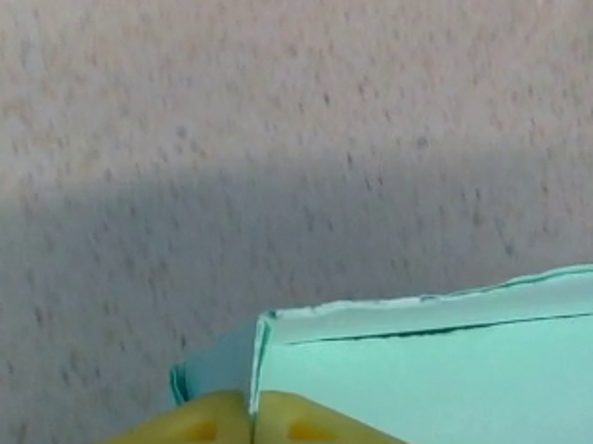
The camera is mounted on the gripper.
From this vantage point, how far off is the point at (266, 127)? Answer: approximately 0.320 m
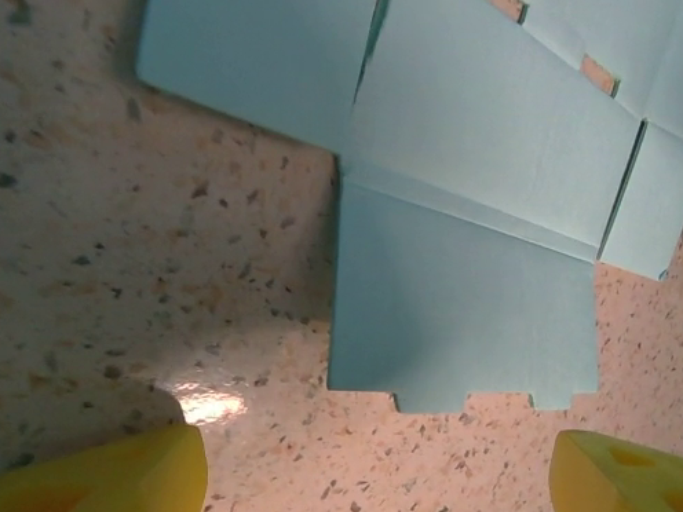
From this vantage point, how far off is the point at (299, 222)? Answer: approximately 0.099 m
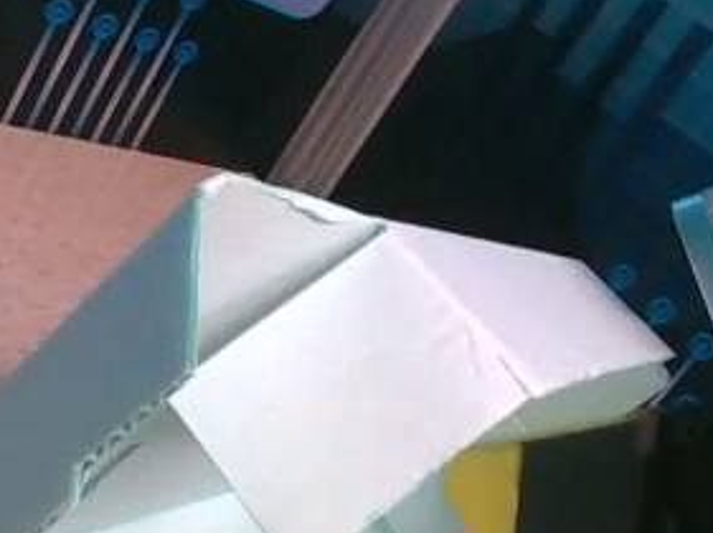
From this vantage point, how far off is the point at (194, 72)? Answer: approximately 0.724 m
